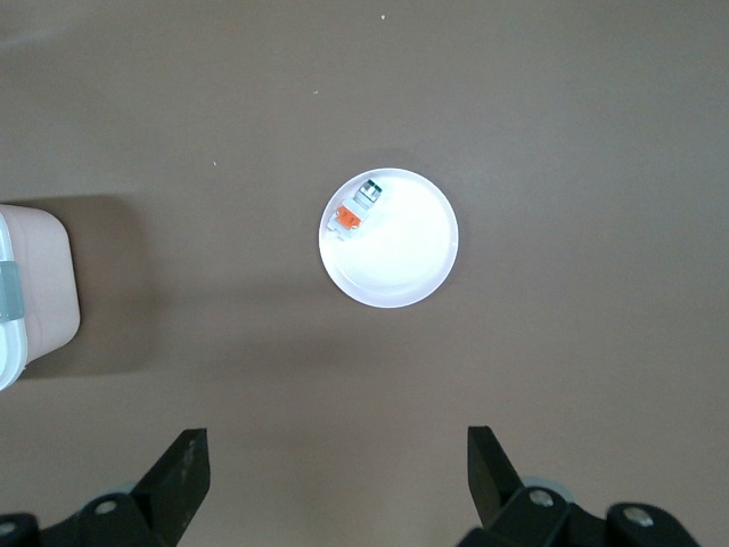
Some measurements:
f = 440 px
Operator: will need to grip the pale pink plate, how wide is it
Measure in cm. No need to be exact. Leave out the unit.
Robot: 19
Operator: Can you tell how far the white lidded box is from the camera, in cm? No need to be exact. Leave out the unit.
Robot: 51
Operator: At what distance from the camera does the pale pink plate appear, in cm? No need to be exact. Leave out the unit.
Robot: 60
